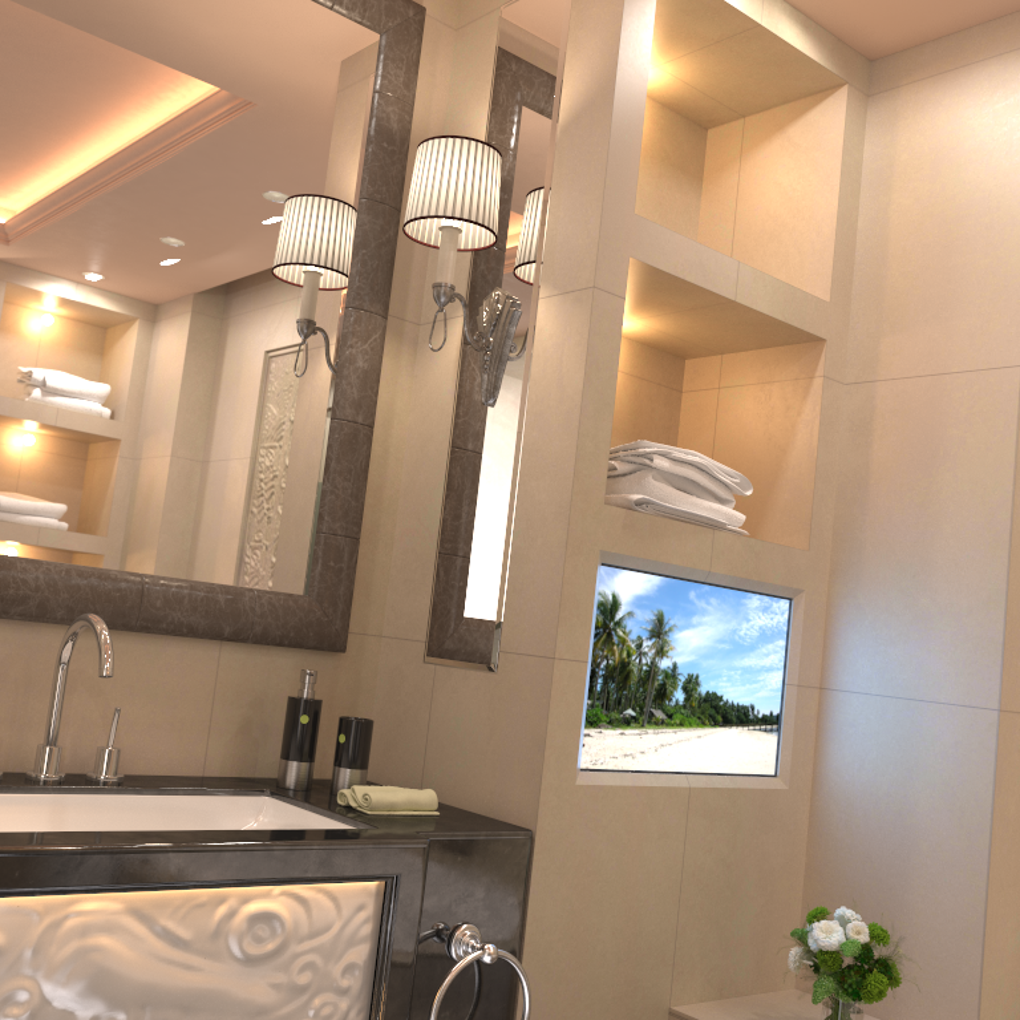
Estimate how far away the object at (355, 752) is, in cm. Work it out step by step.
Opposite edges: (345, 716), (336, 798)
Physical size: about 14.7 cm
Size in pixels = sqrt((345 - 336)^2 + (798 - 716)^2) = 82 px
Focal length: about 1180 px
Distance = focal length * physical size / size in pixels = 1180 * 14.7 / 82 = 211.5 cm
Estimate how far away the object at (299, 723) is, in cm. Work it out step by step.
Opposite edges: (309, 670), (292, 790)
Physical size: about 21.7 cm
Size in pixels = sqrt((309 - 292)^2 + (790 - 670)^2) = 121 px
Distance = focal length * physical size / size in pixels = 1180 * 21.7 / 121 = 211.6 cm
